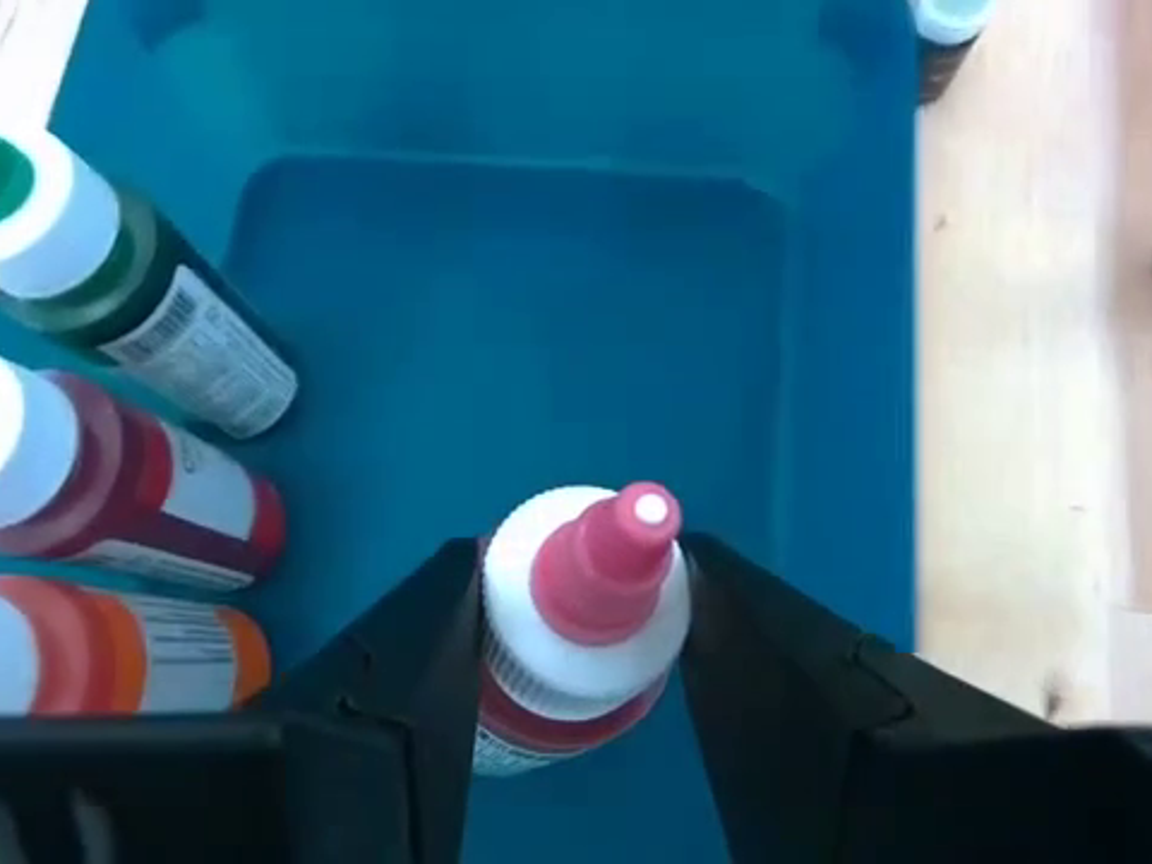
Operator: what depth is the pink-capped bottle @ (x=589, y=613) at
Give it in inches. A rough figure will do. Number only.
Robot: 3
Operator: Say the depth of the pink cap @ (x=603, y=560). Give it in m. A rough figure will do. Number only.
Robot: 0.08
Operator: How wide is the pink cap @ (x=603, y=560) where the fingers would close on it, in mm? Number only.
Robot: 13
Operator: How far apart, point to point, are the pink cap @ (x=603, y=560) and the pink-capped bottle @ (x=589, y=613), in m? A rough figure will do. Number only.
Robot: 0.01
